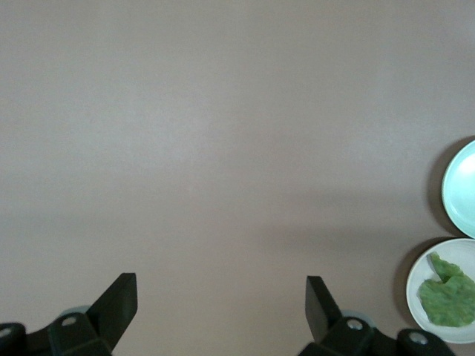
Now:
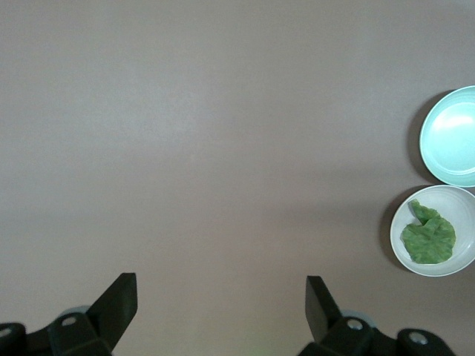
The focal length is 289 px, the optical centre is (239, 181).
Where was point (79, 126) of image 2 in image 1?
[69, 146]
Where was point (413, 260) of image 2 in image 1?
[430, 321]
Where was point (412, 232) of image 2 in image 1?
[430, 289]
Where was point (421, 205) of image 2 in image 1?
[441, 259]
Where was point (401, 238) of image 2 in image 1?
[418, 295]
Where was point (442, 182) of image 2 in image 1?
[466, 236]
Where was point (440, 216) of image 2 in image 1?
[463, 274]
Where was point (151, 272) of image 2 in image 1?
hidden
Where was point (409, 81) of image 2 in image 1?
[432, 123]
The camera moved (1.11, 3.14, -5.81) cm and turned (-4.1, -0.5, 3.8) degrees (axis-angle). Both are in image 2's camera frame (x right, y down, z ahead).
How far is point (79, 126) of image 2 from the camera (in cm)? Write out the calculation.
In image 1: (69, 146)
Lens distortion: small
Corrected for the turn = (69, 146) rotated by (4.1, 0.5, -3.8) degrees = (68, 136)
Parallax in x = 68 - 79 = -11 px
Pixels from centre = 68 - 239 = -171 px
Depth = (focal length * move right - pixels from centre * move ahead) / parallax = (289 * 1.11 - (-171) * (-5.81)) / (-11) = (320.79 - 993.51) / (-11) = -672.72 / (-11) = 61.2 cm
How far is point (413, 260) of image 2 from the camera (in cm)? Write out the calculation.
In image 1: (430, 321)
Lens distortion: small
Corrected for the turn = (430, 321) rotated by (4.1, 0.5, -3.8) degrees = (436, 284)
Parallax in y = 284 - 260 = 24 px
Pixels from centre = 284 - 181 = 103 px
Depth = (focal length * move down - pixels from centre * move ahead) / parallax = (289 * 3.14 - 103 * (-5.81)) / 24 = (907.46 - (-598.43)) / 24 = 1505.89 / 24 = 62.7 cm
